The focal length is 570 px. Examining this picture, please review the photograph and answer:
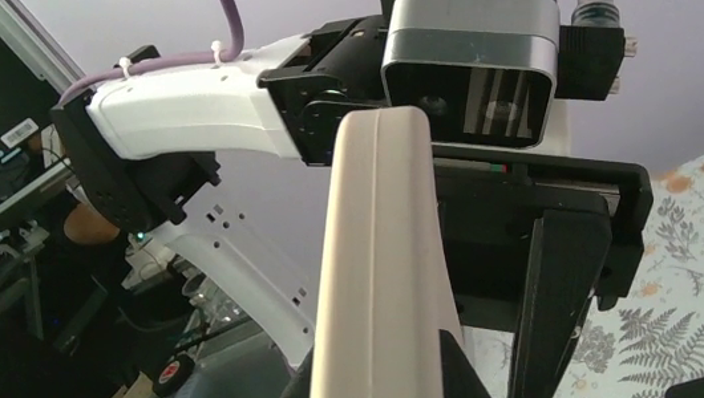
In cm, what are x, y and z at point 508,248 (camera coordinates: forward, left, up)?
(19.1, -5.3, -1.7)

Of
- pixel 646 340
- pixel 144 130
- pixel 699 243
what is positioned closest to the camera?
pixel 144 130

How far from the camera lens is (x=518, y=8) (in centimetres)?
13.3

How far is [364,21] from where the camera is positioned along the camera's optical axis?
0.297m

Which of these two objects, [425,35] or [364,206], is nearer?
[364,206]

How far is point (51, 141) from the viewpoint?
0.914 metres

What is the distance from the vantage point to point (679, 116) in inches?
27.32

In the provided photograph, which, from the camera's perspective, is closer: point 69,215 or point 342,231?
point 342,231

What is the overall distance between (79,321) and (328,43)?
3.684 meters

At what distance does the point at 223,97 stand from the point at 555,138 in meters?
0.204

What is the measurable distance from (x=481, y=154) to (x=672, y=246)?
1.650 ft

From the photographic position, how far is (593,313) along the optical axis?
1.919 feet

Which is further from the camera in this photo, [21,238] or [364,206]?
[21,238]

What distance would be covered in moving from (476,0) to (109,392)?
1.623 m

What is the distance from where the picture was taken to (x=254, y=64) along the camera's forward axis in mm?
320

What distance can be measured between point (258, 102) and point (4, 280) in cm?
359.5

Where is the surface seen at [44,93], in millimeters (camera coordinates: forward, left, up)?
(899, 478, 165)

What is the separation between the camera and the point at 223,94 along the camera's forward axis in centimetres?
32.7

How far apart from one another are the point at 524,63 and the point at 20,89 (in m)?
0.941

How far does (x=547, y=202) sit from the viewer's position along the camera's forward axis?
6.70 inches

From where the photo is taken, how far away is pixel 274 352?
35.44 inches

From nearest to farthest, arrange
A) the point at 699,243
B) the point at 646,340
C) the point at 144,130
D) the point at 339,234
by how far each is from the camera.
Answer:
1. the point at 339,234
2. the point at 144,130
3. the point at 646,340
4. the point at 699,243

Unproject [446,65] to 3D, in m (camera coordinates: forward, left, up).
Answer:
(0.132, -0.022, 0.032)
